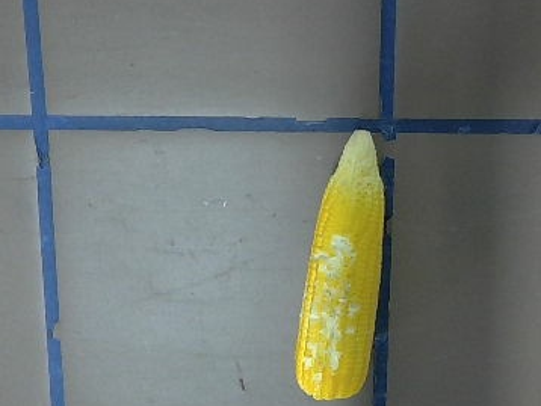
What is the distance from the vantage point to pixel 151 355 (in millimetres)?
518

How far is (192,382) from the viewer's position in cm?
52.1

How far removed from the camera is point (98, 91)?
47.4 cm

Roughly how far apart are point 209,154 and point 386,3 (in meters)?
0.153

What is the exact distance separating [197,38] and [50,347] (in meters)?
0.246

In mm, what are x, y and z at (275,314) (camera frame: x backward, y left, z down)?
(-505, -4, 79)

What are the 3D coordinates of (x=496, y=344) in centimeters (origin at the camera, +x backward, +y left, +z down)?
(-49.8, -16.1, 10.1)

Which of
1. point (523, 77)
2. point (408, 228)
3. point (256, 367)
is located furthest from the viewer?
point (256, 367)

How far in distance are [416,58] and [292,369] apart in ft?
0.775

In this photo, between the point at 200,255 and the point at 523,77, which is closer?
the point at 523,77

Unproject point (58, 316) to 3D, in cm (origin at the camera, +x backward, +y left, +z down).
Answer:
(-51.5, 15.0, 8.0)

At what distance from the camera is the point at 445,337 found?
49.9 cm

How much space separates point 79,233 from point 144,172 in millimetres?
64

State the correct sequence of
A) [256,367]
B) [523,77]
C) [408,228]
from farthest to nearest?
[256,367], [408,228], [523,77]

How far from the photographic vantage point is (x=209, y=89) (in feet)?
1.540

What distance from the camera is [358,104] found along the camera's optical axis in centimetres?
46.5

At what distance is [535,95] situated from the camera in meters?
0.454

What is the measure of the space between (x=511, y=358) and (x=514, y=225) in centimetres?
9.9

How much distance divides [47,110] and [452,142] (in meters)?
0.271

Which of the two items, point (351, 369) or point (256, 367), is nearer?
point (351, 369)

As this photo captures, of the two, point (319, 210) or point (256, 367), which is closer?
point (319, 210)

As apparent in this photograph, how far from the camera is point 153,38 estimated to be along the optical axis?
464 millimetres

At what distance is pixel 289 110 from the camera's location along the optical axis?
469mm
